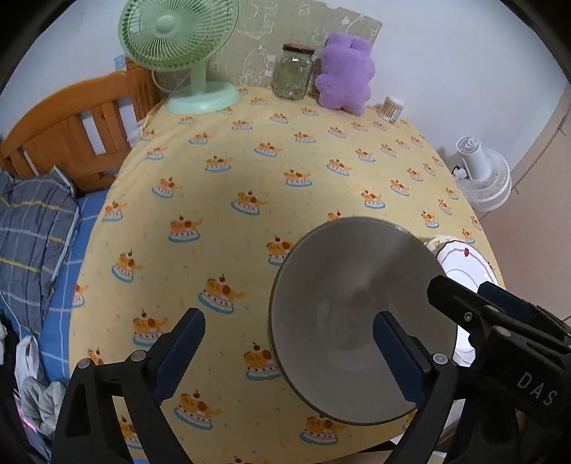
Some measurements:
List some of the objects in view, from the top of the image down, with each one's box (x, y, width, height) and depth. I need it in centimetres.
1. glass jar: [273, 44, 42, 56], 36.3 cm
2. white plate: [425, 234, 37, 22], 23.0 cm
3. white plate: [431, 236, 68, 128], 23.2 cm

